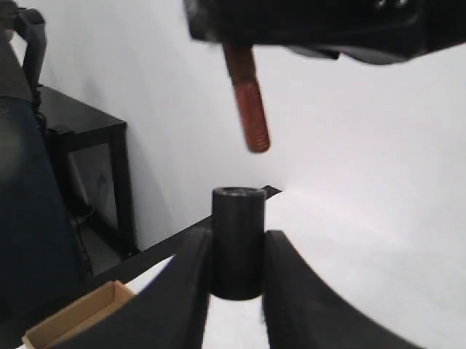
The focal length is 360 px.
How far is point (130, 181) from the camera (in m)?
1.615
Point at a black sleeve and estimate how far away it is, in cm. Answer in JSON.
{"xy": [239, 241], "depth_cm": 10.8}
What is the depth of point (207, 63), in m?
1.030
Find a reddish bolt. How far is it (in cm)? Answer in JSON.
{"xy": [248, 110], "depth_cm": 11.9}
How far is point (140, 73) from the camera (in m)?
1.287
